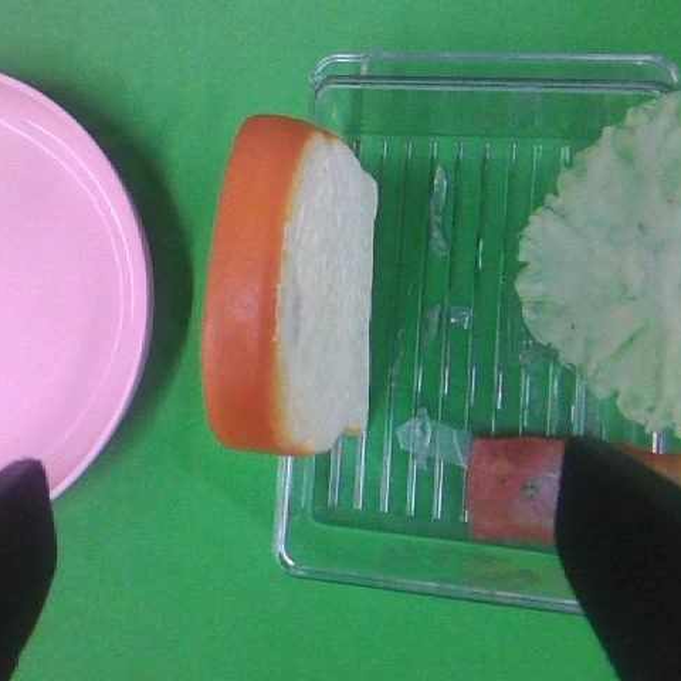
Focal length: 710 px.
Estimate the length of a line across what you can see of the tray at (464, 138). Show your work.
Actual size ≈ 19.7 cm
Edge pixels: (458, 597), (504, 55)
Apparent size = √((504 − 458)² + (597 − 55)²) = 544 px
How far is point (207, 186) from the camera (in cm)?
31.8
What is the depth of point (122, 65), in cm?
32.7
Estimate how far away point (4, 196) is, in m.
0.322
